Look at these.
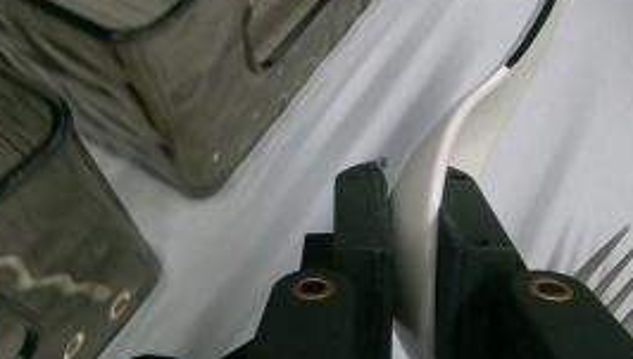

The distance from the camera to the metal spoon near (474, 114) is 12.0 centimetres.
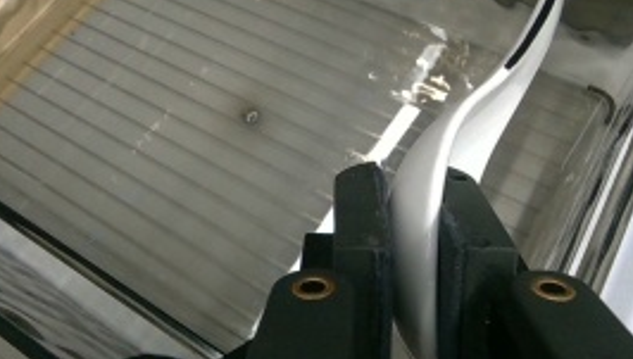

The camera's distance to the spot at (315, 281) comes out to 7.4 centimetres.
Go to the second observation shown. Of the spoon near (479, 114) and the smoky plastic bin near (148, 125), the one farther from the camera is the smoky plastic bin.
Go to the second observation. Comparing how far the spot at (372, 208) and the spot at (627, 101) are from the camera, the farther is the spot at (627, 101).
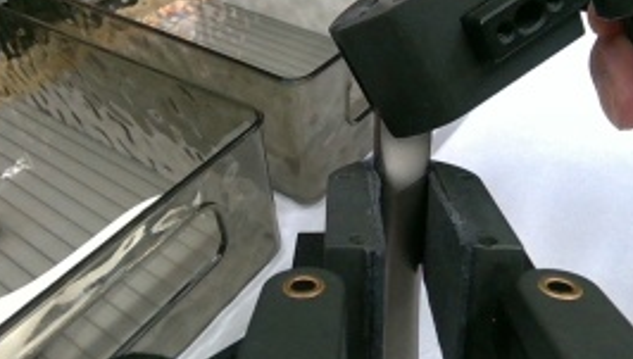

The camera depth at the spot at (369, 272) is 7.4 centimetres.
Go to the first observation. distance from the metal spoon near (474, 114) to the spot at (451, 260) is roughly 5.3 centimetres
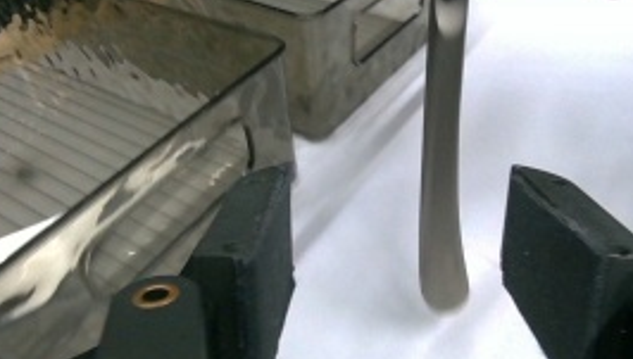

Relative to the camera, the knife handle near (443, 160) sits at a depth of 16.1 centimetres.
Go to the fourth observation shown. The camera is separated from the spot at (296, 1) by 42.0 centimetres.
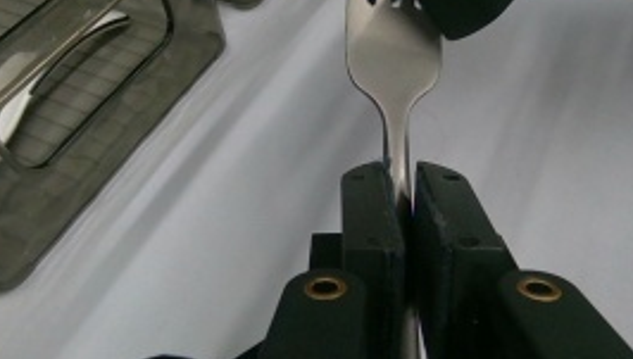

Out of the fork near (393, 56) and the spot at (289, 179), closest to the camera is the fork near (393, 56).
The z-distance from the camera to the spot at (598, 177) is 20.2 centimetres.
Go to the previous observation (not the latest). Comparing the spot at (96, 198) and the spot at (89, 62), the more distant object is the spot at (89, 62).
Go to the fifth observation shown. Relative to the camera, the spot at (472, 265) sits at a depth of 7.3 centimetres.
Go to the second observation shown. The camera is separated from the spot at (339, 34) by 22.8 centimetres.
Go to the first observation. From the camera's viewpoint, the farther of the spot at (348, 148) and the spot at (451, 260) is the spot at (348, 148).
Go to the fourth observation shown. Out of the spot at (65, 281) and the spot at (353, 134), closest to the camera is the spot at (65, 281).
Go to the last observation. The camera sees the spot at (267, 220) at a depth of 20.3 centimetres.
